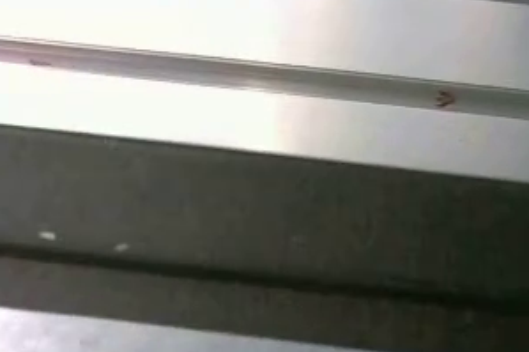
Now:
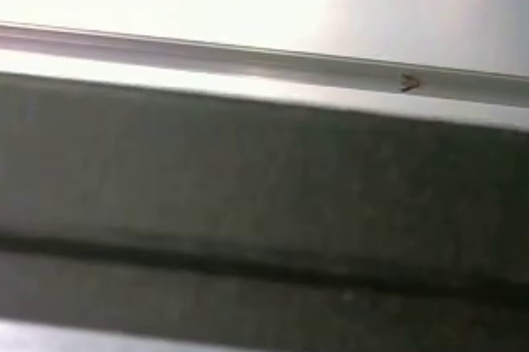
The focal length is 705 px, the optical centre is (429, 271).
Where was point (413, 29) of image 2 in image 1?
[449, 48]
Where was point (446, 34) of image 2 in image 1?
[481, 53]
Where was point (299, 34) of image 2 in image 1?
[341, 53]
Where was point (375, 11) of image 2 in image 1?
[413, 31]
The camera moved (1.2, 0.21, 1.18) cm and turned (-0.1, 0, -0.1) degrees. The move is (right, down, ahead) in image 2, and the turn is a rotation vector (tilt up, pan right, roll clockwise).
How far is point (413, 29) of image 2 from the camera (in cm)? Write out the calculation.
In image 1: (449, 48)
Lens distortion: small
Corrected for the turn = (449, 48) rotated by (0.1, 0, 0.1) degrees = (449, 47)
Parallax in x = 449 - 413 = 36 px
Pixels from centre = 449 - 429 = 20 px
Depth = (focal length · move right - pixels from centre · move ahead) / parallax = (705 · 1.2 - 20 · 1.18) / 36 = (846 - 23.6) / 36 = 822.4 / 36 = 22.8 cm
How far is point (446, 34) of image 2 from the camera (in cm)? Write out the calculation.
In image 1: (481, 53)
Lens distortion: small
Corrected for the turn = (481, 53) rotated by (0.1, 0, 0.1) degrees = (481, 52)
Parallax in x = 481 - 446 = 35 px
Pixels from centre = 481 - 429 = 52 px
Depth = (focal length · move right - pixels from centre · move ahead) / parallax = (705 · 1.2 - 52 · 1.18) / 35 = (846 - 61.36) / 35 = 784.64 / 35 = 22.4 cm
